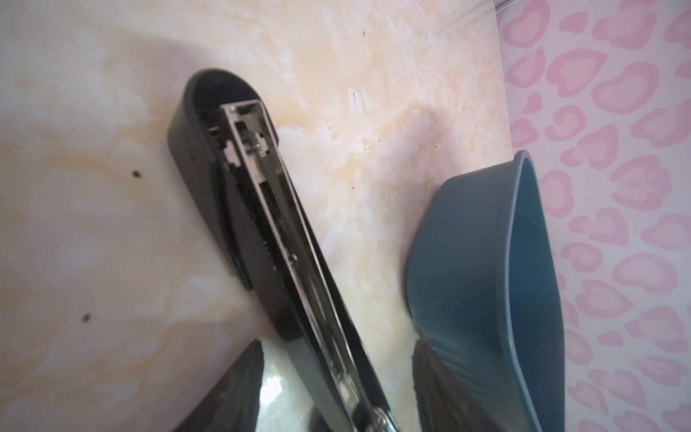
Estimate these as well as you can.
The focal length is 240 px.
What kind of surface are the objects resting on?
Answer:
A cream, marbled-looking surface
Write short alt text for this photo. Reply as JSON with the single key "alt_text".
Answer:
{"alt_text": "A black stapler-like object between two dark gripper fingers, next to a blue container."}
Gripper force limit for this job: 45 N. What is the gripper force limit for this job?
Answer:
The gripper force limit for this job is 45 N.
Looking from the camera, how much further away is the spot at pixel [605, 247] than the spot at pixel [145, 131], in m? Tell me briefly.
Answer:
0.374 meters behind.
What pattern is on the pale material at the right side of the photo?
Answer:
Pink hearts
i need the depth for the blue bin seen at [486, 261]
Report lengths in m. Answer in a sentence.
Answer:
It's 0.130 meters away.
